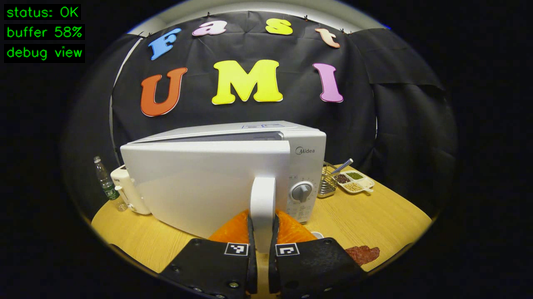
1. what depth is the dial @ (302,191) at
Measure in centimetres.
20.4 cm
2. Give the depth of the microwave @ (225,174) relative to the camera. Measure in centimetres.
13.3 cm
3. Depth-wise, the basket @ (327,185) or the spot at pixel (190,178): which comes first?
the spot at pixel (190,178)
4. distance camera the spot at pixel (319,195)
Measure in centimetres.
34.3 cm
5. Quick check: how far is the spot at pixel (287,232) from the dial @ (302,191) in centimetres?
12.4 cm
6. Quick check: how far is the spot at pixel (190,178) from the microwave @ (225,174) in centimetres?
4.8 cm
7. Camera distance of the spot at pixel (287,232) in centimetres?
8.7 cm
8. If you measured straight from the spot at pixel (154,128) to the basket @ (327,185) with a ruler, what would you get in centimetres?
81.4 cm
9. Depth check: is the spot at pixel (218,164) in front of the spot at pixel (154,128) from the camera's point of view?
yes
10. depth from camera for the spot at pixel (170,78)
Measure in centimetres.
46.1 cm
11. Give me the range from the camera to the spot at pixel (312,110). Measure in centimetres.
65.1 cm
